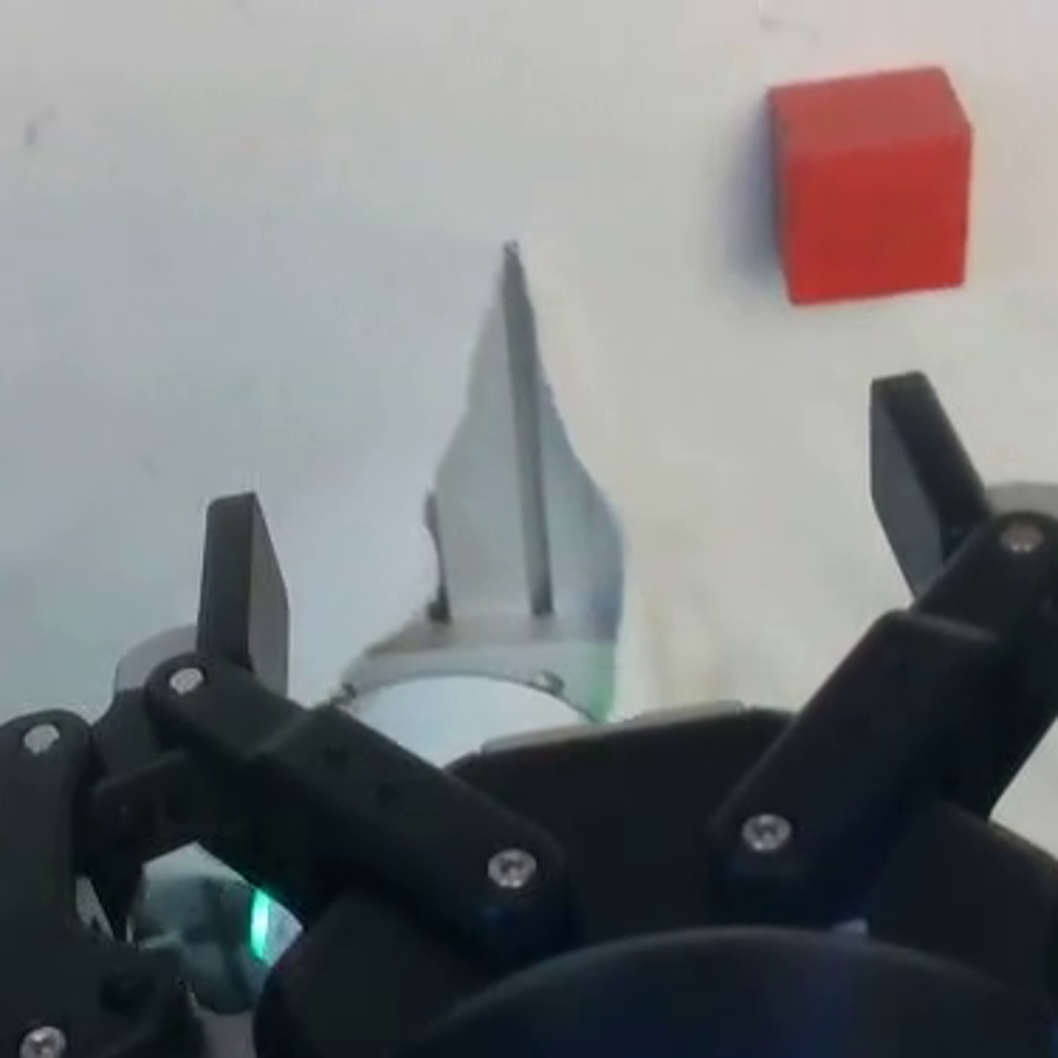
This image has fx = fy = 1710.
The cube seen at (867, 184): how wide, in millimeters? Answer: 55 mm
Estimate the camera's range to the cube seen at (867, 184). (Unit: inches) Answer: 19.0 in
